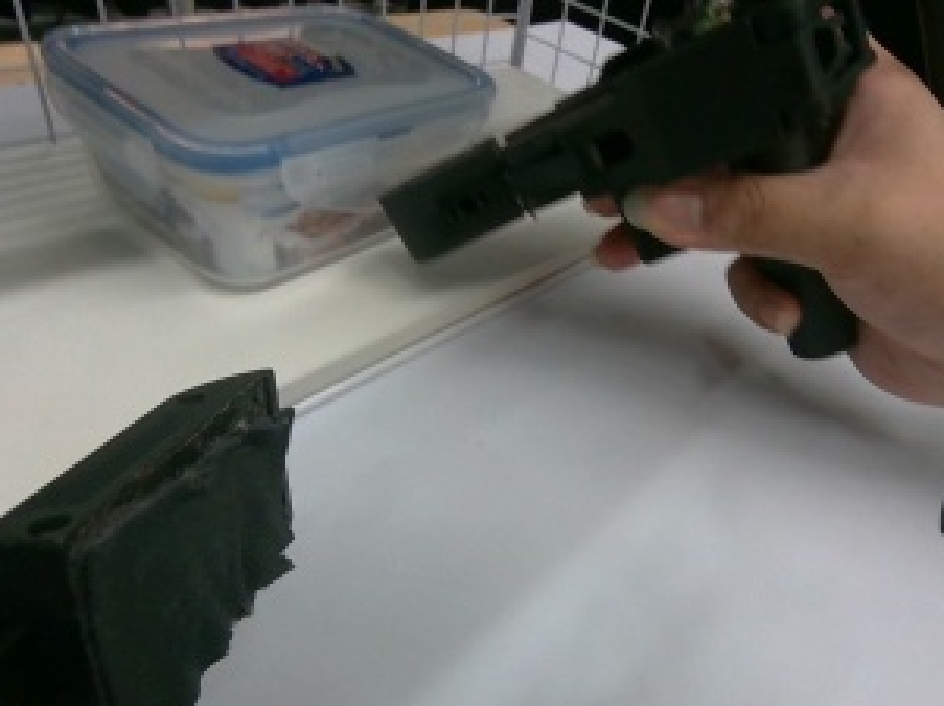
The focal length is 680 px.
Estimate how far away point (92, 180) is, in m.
0.242
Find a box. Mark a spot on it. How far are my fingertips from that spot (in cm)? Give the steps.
Where the fingertips would meet: pixel (610, 422), depth: about 11.4 cm
Box: pixel (271, 127), depth: about 19.0 cm
Forward = object depth - fingertip depth = 19.0 - 11.4 = 7.6 cm
Right of the fingertips: about -8.8 cm
Down from the fingertips: about -7.8 cm
Distance = sqrt(forward^2 + right^2 + down^2) = sqrt(7.6^2 + (-8.8)^2 + (-7.8)^2) = 14.0 cm
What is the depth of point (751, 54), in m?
0.158
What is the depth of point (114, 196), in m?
0.214
